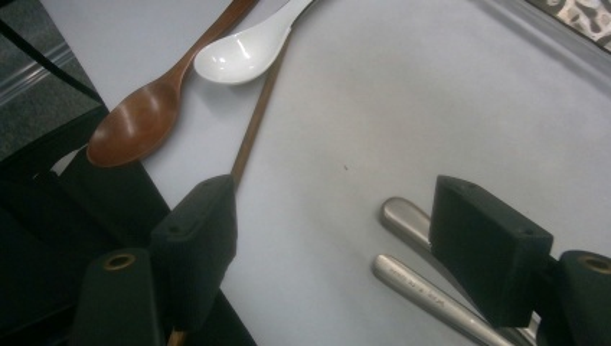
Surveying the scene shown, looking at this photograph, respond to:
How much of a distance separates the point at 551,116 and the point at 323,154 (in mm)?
136

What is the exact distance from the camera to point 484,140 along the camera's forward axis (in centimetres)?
18.2

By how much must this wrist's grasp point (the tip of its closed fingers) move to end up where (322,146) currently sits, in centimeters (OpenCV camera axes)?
(0.1, -2.3, 7.6)

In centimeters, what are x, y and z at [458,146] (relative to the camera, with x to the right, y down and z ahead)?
(9.0, -1.6, 18.2)

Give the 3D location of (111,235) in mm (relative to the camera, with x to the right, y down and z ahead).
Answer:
(-125, 40, 201)

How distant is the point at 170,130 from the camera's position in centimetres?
20.0

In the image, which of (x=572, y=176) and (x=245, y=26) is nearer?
(x=572, y=176)

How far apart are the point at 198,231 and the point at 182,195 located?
4.93 inches

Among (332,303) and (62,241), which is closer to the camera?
(332,303)

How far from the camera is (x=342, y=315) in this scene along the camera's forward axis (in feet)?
0.522

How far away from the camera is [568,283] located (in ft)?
0.190

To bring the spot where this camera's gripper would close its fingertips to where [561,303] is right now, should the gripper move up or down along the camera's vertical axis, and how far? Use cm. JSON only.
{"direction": "down", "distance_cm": 1.8}

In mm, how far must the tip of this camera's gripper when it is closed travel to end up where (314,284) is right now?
74

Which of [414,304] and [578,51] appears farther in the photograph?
[578,51]

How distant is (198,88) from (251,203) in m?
0.089

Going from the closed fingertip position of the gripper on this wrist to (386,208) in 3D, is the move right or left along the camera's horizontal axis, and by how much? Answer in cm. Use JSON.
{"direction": "right", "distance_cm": 3.5}

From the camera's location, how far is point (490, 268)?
7.3cm

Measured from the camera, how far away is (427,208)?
17.3 centimetres

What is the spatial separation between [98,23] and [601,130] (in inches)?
13.39

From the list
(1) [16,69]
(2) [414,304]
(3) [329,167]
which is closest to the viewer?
(2) [414,304]

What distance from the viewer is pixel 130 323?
1.97 inches

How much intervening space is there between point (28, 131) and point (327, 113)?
107.3 cm

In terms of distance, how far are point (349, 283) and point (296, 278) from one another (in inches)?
1.10

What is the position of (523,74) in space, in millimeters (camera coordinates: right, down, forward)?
(136, -62, 193)

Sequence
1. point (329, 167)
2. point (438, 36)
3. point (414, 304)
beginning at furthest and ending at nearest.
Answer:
point (438, 36) → point (329, 167) → point (414, 304)

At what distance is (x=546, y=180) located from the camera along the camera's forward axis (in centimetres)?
17.2

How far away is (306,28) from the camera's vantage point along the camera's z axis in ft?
0.711
